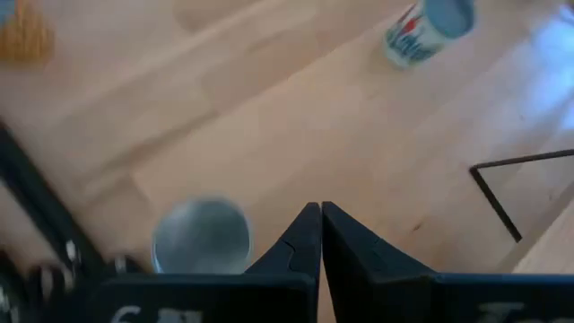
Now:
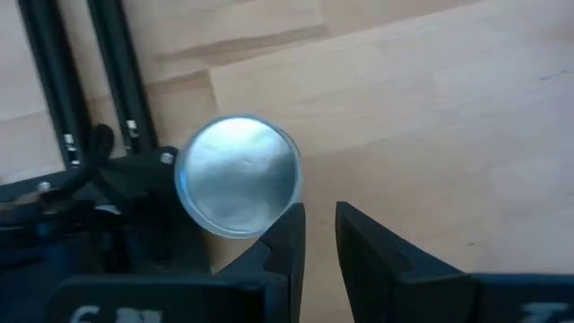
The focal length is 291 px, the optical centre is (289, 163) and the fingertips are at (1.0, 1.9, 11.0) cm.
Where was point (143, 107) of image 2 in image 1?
[77, 230]
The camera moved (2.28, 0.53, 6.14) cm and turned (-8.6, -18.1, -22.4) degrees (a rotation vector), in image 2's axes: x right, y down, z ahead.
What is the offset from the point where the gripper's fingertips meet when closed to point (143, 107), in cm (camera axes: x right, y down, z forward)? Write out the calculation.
Match in image 1: (77, 230)
Lens distortion: small
Without the rotation = (77, 230) rotated by (8.6, 18.1, 22.4) degrees = (194, 123)
Parallax in x = 194 − 143 = 51 px
Pixels from centre = 194 − 289 = -95 px
Depth = (focal length × move right − pixels from centre × move ahead) ÷ parallax = (291 × 2.28 − (-95) × 6.14) ÷ 51 = (663.48 − (-583.3)) ÷ 51 = 1246.78 ÷ 51 = 24.4 cm
Right of the camera = (x − centre x) × depth ÷ focal length = (143 − 289) × 24.4 ÷ 291 = -12.2 cm
Down from the camera = (y − centre y) × depth ÷ focal length = (107 − 163) × 24.4 ÷ 291 = -4.7 cm
From the fingertips = (right, down, depth) − fingertips = (-12.2, -4.7, 24.4) − (1.0, 1.9, 11.0) = (-13.2, -6.6, 13.4) cm
Would closing now pinch that exact spot? no
